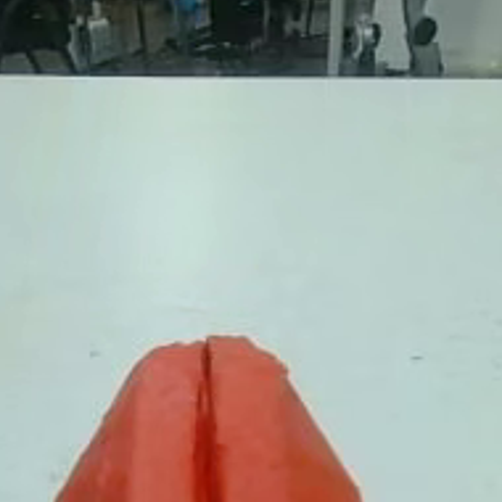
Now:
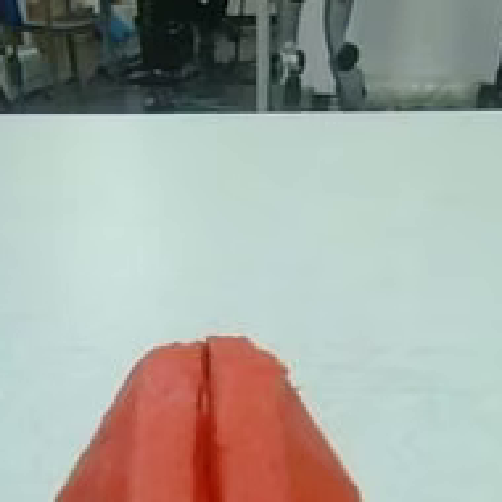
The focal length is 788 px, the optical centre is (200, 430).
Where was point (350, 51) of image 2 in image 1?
[427, 25]
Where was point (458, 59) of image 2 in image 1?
out of view
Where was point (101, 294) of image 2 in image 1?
[203, 255]
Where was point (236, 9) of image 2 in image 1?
out of view
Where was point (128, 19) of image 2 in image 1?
out of view
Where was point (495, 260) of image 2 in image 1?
out of view
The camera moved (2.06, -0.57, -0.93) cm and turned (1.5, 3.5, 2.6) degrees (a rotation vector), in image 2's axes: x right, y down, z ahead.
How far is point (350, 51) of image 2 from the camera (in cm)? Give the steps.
In image 1: (427, 25)
Lens distortion: small
Without the rotation = (427, 25) rotated by (-1.5, -3.5, -2.6) degrees = (356, 48)
Shift in x = 356 - 350 = 6 px, too small to triangulate
Depth: about 237.1 cm
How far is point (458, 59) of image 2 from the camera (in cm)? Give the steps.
In image 1: out of view, so can't triangulate
Depth: about 241.1 cm
